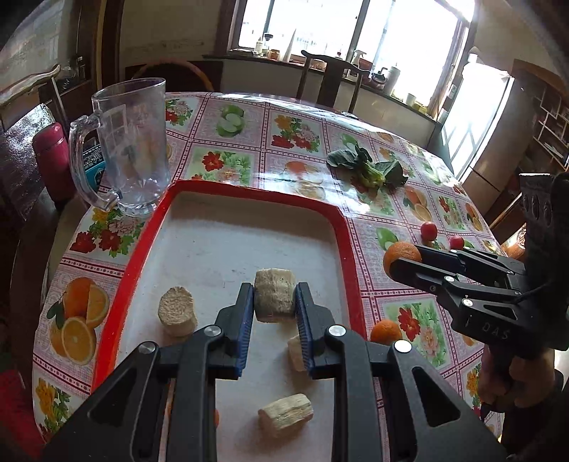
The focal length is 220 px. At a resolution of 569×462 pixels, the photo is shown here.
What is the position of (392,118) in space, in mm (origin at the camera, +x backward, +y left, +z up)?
(-1347, -923, 892)

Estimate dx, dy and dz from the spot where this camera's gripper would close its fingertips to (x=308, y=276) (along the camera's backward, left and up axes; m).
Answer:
(-0.091, -0.036, -0.010)

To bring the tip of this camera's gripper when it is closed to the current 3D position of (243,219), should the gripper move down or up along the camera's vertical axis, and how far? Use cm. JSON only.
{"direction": "up", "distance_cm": 5.0}

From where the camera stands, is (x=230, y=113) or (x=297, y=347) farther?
(x=230, y=113)

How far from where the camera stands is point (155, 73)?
1.108 meters

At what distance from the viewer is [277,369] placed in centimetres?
15.5

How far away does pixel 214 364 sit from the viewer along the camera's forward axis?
0.065 meters

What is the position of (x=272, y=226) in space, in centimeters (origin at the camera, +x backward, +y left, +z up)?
(-25.4, 0.1, 0.7)

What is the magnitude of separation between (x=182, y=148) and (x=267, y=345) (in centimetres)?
30.6

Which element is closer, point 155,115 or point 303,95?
point 155,115

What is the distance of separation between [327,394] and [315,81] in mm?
1548

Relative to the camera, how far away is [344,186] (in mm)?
345

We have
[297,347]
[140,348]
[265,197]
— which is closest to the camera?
[140,348]

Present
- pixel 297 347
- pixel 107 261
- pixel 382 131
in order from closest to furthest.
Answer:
pixel 297 347, pixel 107 261, pixel 382 131

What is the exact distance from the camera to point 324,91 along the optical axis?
1171 millimetres

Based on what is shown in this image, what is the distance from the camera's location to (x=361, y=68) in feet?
3.804

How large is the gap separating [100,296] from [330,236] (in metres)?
0.265

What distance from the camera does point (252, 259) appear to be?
22.1 cm

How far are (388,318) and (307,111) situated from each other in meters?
0.419

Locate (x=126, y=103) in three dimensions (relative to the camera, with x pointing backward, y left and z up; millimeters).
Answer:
(-137, 131, 115)

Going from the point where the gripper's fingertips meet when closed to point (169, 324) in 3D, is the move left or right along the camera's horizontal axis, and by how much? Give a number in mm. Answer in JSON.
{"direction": "left", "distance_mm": 75}

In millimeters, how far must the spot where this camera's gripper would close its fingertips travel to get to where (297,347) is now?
60

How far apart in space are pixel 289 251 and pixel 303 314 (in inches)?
5.75

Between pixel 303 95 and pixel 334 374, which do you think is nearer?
pixel 334 374

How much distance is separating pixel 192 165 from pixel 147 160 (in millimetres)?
111

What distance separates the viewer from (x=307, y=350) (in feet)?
0.239

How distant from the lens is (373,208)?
32.8 cm
